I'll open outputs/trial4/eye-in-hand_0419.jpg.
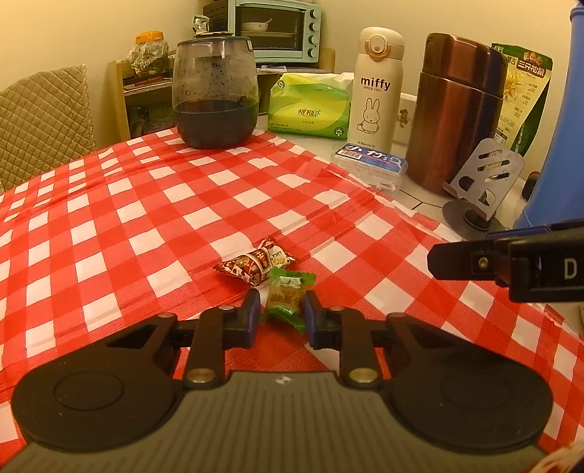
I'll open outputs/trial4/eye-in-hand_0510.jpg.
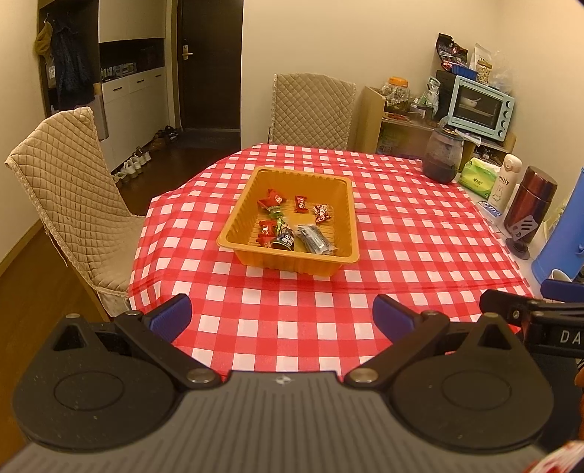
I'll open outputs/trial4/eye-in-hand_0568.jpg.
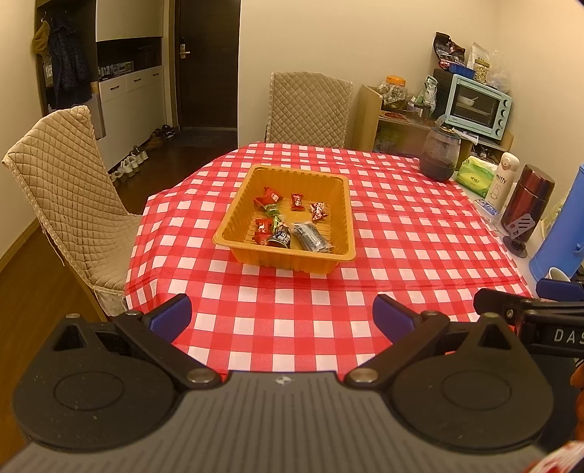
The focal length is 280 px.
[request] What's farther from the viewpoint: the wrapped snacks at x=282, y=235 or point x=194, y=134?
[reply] point x=194, y=134
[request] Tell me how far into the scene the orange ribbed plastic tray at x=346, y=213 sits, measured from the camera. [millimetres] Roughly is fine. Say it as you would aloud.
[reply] four hundred eighty-four millimetres
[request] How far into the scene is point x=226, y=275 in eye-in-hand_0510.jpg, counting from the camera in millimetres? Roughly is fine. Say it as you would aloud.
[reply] four hundred thirty-six millimetres
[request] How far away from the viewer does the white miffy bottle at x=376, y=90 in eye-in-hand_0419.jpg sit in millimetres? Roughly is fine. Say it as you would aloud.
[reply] three hundred eight millimetres
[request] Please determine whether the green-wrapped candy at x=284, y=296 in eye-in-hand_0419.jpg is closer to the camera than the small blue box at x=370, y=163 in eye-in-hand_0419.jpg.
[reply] yes
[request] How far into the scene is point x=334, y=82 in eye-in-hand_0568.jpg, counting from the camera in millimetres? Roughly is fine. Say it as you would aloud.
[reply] one thousand two hundred sixty-one millimetres
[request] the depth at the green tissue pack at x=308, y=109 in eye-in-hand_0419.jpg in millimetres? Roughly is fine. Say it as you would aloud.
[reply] four hundred twelve millimetres
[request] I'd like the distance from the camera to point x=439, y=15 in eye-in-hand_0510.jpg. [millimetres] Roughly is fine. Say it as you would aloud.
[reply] one thousand eighty-seven millimetres
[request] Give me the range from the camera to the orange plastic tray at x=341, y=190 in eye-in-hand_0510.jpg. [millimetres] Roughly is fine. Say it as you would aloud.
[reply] five hundred ninety-three millimetres
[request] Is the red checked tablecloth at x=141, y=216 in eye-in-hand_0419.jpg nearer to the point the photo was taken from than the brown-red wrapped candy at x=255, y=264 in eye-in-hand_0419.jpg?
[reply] no
